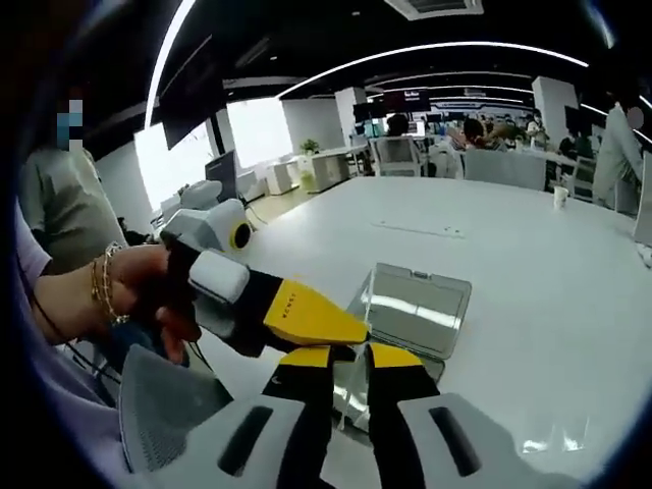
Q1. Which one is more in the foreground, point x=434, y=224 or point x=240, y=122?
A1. Point x=434, y=224

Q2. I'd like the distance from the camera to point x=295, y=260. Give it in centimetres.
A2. Roughly 57.3 cm

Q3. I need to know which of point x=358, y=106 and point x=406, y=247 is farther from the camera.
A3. Point x=358, y=106

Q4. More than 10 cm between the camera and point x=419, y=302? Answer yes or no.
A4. Yes

